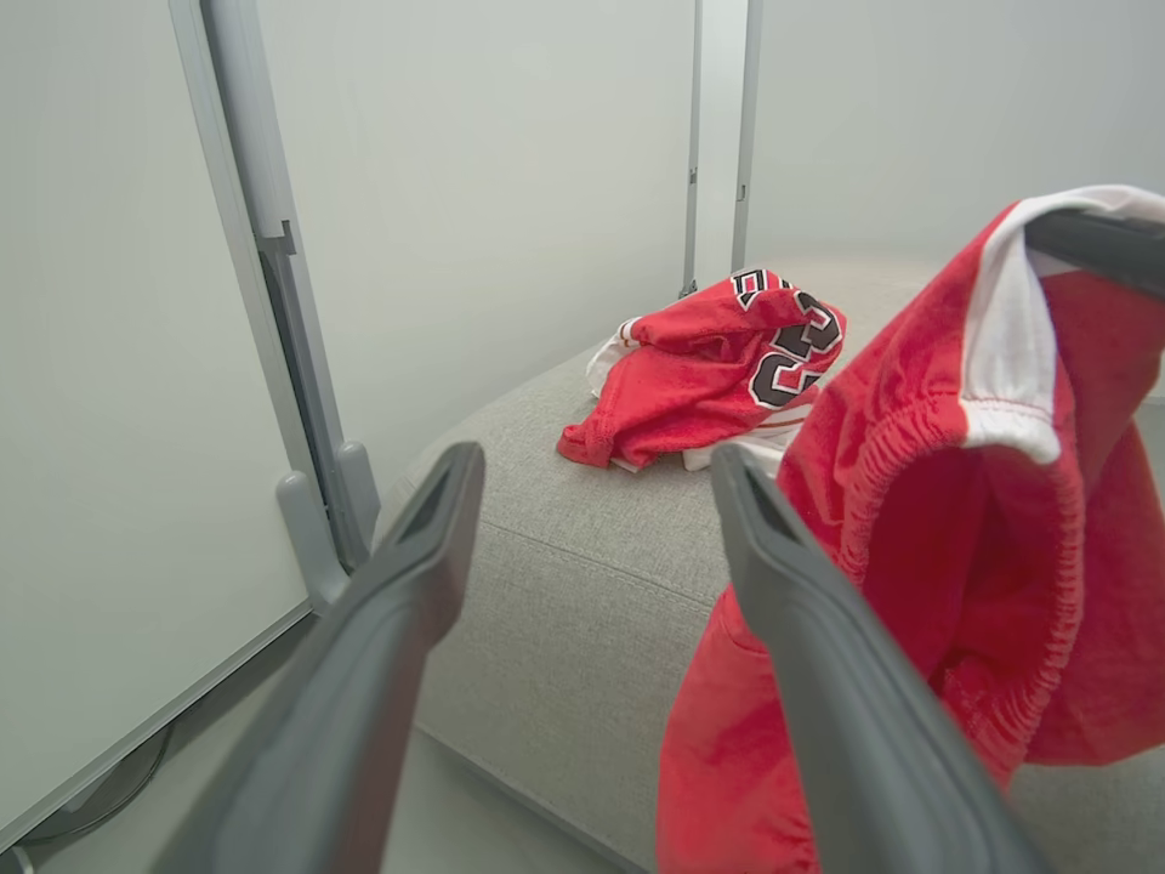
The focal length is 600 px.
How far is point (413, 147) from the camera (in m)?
0.71
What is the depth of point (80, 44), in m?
0.42
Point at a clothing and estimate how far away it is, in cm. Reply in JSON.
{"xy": [705, 372], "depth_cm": 39.5}
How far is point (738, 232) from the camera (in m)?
1.44
